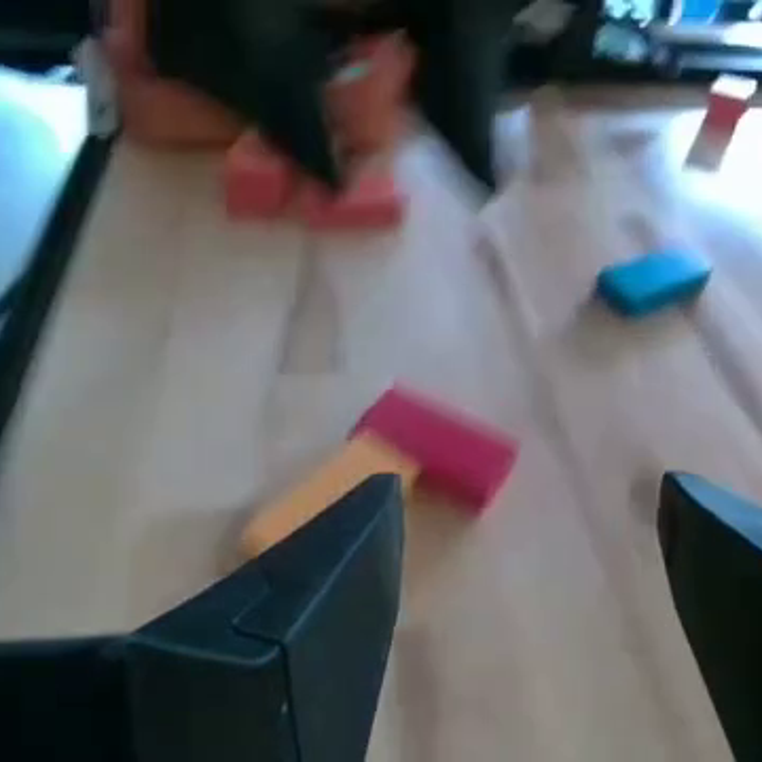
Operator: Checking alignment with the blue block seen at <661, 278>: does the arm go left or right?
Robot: right
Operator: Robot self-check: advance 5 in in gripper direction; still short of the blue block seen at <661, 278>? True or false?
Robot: true
